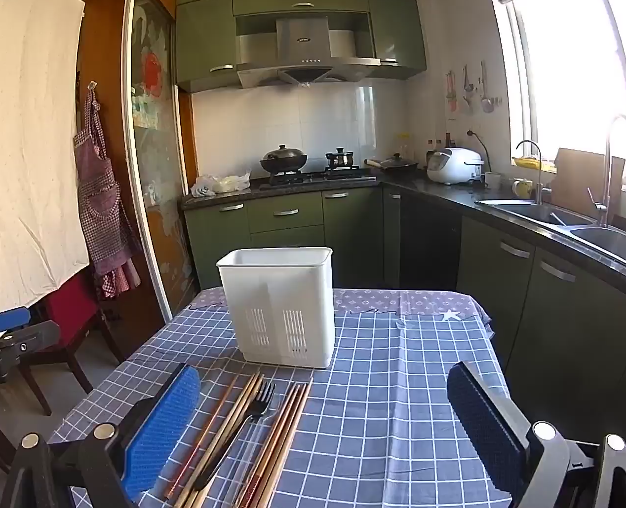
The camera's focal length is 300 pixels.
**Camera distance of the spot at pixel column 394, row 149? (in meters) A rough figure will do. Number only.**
2.37

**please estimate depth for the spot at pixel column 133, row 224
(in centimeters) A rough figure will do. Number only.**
124

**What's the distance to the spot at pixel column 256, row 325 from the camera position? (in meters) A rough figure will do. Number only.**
0.40

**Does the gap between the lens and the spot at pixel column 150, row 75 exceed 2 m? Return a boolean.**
False

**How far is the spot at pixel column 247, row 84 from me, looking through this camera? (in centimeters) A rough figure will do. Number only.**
196

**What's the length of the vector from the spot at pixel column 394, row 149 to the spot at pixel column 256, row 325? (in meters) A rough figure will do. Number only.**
2.32

